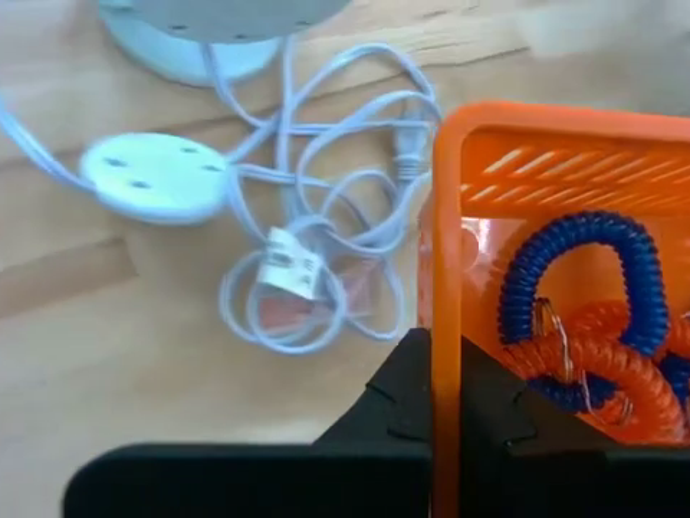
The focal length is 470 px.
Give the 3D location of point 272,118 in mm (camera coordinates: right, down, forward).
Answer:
(-41, -80, 272)

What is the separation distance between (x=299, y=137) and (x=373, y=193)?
2.17 inches

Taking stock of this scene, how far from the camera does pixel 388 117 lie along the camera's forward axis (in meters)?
0.30

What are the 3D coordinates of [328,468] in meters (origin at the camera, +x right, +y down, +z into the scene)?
(-0.001, 0.016, 0.035)

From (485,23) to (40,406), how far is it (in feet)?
1.21

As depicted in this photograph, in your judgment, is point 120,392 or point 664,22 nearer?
point 120,392

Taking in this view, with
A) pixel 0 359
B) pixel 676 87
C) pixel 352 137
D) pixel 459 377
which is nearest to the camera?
pixel 459 377

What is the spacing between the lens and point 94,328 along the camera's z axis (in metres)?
0.24

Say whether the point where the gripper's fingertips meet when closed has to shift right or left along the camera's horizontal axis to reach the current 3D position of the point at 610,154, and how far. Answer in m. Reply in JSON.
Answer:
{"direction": "right", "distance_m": 0.035}

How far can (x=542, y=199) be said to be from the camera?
0.13 metres

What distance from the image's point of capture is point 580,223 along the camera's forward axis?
139 millimetres

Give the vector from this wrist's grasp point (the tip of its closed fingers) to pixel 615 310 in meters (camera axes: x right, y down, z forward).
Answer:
(0.068, -0.003, 0.037)

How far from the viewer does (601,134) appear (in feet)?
0.27

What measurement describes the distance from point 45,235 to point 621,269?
254mm

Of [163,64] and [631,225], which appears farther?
[163,64]

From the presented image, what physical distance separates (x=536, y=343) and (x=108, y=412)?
0.661ft

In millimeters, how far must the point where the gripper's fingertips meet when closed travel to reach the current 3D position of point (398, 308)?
178

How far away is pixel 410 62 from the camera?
0.31 meters

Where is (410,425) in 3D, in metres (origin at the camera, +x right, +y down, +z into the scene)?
(0.009, 0.022, 0.062)

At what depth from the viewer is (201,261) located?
255 millimetres

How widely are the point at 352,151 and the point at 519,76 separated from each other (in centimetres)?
16.0

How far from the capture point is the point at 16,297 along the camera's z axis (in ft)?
0.75

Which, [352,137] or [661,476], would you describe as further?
[352,137]

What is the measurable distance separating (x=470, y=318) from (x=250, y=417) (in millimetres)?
153

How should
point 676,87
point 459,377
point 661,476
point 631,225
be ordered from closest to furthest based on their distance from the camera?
point 661,476 < point 459,377 < point 631,225 < point 676,87

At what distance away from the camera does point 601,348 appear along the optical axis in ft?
0.43

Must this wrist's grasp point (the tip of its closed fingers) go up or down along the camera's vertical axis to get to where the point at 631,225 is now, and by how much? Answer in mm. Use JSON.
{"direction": "up", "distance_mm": 31}
